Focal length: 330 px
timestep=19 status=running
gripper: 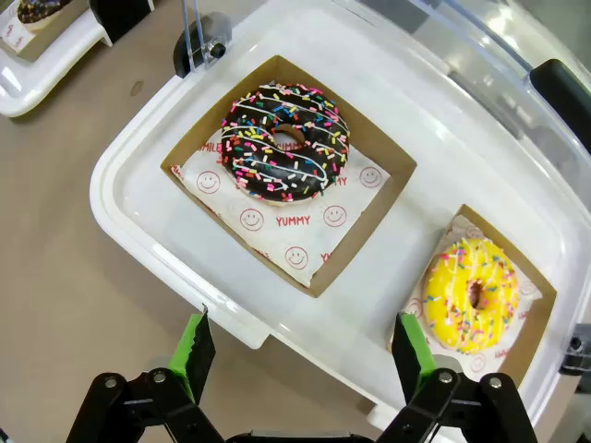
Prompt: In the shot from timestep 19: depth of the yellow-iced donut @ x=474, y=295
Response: Approximately 0.243 metres.

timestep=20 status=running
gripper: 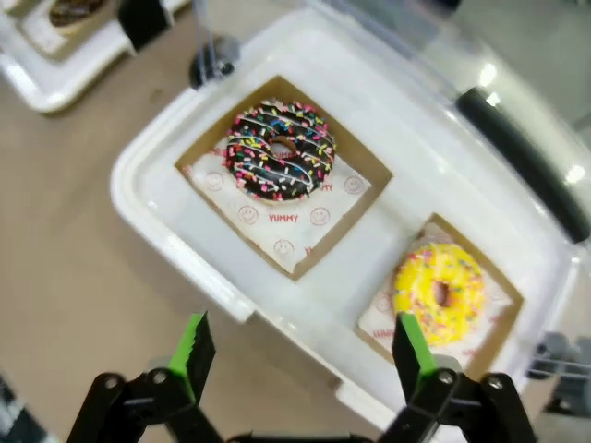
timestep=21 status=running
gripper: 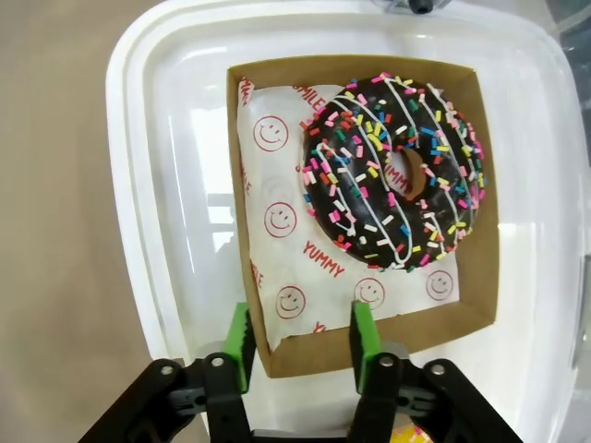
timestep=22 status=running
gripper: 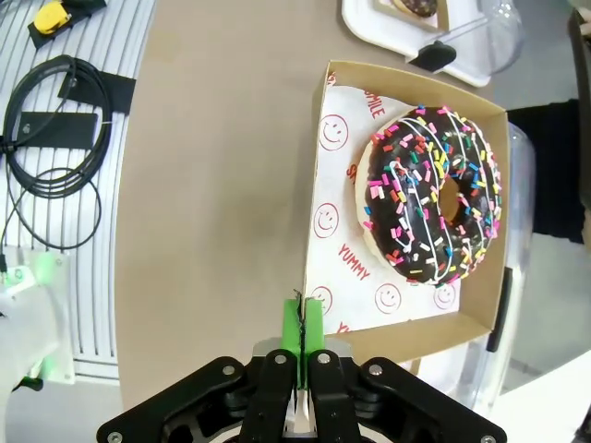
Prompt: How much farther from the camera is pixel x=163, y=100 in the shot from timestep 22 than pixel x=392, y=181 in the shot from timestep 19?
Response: 0.109 metres.

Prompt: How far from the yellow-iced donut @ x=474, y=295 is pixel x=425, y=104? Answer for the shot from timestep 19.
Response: Approximately 0.180 metres.

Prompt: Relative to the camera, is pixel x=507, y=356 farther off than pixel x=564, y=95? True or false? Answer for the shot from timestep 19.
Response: True.

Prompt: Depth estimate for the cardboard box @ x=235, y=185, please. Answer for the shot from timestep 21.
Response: Approximately 0.141 metres.

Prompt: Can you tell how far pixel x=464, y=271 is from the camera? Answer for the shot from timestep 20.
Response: Approximately 0.271 metres.

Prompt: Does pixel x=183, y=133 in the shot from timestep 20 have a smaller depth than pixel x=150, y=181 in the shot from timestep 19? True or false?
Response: False.

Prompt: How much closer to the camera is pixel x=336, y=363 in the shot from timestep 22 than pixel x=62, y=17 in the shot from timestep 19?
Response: 0.133 metres.

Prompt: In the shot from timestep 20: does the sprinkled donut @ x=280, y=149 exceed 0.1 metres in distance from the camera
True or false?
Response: True.

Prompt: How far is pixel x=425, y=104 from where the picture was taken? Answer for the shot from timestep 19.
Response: Approximately 0.288 metres.

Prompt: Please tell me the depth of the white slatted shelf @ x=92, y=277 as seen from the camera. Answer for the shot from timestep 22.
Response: Approximately 0.479 metres.

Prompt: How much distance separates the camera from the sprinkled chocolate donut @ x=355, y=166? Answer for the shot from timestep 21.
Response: Approximately 0.134 metres.

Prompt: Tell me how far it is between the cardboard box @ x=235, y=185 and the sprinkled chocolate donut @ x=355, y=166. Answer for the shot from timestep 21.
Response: Approximately 0.051 metres.

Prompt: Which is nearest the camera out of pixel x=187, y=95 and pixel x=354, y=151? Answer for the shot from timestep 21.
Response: Pixel x=354, y=151.

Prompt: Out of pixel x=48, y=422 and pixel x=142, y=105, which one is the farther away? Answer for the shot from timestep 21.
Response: Pixel x=48, y=422.

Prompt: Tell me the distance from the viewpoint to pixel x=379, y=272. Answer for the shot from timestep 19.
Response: Approximately 0.255 metres.

